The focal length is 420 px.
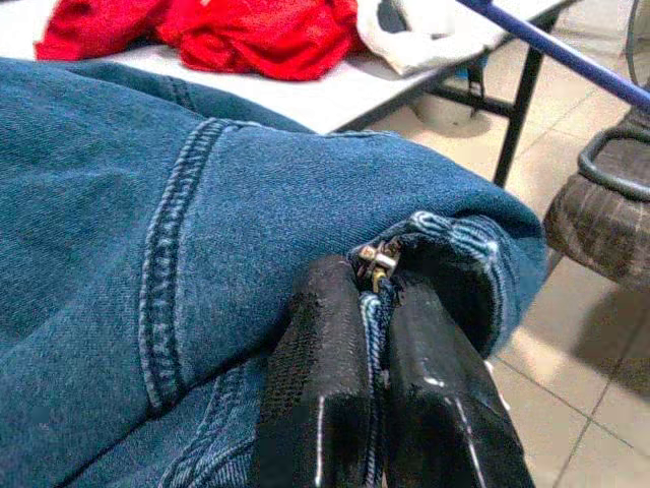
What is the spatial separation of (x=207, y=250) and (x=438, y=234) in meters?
0.06

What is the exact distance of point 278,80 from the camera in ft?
1.23

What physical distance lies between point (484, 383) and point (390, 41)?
368mm

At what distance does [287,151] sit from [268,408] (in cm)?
7.9

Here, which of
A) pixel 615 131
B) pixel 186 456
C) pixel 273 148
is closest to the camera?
pixel 186 456

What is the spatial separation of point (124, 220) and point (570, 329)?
3.790ft

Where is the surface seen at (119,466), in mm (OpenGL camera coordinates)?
(-46, -49, -90)

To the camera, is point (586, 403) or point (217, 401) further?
point (586, 403)

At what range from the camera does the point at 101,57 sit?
43.0 centimetres

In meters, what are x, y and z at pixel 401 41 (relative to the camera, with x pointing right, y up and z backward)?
(0.067, 0.183, -0.374)

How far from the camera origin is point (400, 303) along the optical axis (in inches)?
2.96

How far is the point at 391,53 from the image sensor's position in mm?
362

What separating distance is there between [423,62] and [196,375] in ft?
1.16

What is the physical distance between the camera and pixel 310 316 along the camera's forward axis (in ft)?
0.23

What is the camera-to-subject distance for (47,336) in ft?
0.33

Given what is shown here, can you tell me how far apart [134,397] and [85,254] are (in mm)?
47

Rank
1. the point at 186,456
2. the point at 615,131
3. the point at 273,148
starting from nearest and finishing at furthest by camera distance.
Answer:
the point at 186,456 < the point at 273,148 < the point at 615,131

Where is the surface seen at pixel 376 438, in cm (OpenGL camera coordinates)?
(0.8, -3.1, -6.5)

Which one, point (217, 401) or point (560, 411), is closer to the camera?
point (217, 401)

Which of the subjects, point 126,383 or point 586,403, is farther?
point 586,403

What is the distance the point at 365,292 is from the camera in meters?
0.08

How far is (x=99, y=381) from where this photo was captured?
9.5 centimetres

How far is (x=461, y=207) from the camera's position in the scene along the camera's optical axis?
9.9 cm
